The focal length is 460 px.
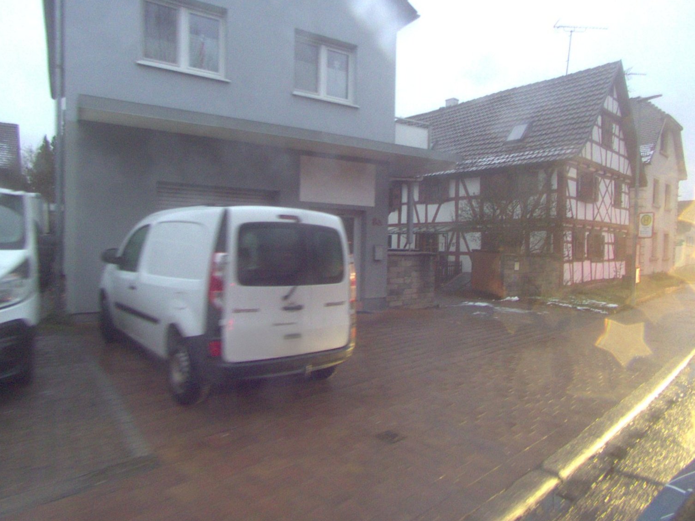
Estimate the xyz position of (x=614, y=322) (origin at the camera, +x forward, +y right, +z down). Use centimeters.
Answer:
(1092, 601, 136)

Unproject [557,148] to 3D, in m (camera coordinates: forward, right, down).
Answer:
(17.05, 7.47, -3.88)

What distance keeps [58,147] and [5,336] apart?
4.51m

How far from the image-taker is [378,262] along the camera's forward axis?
1047cm

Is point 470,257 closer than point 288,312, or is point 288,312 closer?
point 288,312

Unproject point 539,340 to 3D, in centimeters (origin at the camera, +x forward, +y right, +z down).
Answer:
(822, 330, 132)

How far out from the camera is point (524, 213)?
628 inches

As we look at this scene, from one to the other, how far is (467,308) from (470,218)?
827cm

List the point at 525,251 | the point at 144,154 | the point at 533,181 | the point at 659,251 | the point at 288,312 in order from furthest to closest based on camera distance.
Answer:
the point at 659,251
the point at 525,251
the point at 533,181
the point at 144,154
the point at 288,312

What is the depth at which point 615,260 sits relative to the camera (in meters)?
20.9

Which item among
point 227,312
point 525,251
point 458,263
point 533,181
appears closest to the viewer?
point 227,312

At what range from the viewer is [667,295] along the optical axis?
20.5 meters

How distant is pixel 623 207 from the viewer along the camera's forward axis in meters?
21.3

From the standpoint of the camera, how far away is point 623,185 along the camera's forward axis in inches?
825

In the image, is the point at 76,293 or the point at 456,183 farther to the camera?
the point at 456,183

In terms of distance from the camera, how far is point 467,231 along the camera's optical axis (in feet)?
64.9

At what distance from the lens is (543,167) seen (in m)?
17.3

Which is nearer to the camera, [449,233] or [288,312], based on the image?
[288,312]

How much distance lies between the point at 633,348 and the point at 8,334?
8.72 meters

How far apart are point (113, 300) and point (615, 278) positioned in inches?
792

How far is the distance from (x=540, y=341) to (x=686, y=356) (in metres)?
2.07

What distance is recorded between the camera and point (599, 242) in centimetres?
1967

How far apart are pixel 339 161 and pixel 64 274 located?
561 centimetres
